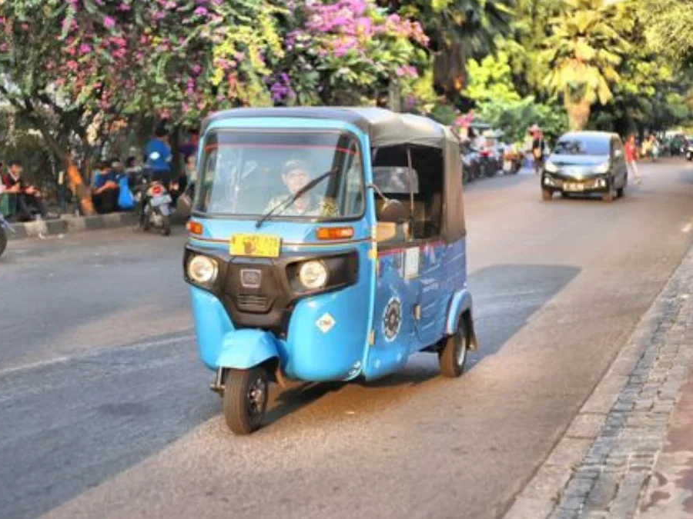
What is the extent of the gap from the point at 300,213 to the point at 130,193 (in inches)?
667

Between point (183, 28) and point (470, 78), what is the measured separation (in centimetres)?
3591

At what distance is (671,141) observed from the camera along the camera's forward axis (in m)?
80.5

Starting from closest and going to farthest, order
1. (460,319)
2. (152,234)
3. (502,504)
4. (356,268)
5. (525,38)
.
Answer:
(502,504), (356,268), (460,319), (152,234), (525,38)

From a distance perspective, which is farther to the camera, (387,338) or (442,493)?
(387,338)

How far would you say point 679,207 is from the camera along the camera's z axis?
27.7 meters

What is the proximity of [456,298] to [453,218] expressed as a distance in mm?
605

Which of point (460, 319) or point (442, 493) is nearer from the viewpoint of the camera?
point (442, 493)

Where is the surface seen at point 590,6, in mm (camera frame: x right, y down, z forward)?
(12222, -12714, 59718)

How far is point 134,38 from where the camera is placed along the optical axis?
2049 cm

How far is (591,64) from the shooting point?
60.4 meters

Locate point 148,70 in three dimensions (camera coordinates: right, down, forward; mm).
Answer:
(-3463, -3309, 20516)

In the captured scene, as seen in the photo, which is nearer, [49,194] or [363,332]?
[363,332]

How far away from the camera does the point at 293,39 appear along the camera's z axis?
77.2ft

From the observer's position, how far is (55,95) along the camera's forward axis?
22.3 meters

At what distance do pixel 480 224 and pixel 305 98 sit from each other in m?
4.38

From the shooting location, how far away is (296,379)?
7.29 m

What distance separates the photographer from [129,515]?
5472 mm

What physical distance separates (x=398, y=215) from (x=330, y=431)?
1.44 metres

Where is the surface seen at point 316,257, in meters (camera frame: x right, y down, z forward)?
(-0.18, -0.01, 7.06)

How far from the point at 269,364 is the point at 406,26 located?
21187mm

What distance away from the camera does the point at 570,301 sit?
12.9 metres

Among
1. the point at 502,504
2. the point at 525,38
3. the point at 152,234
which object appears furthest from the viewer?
the point at 525,38
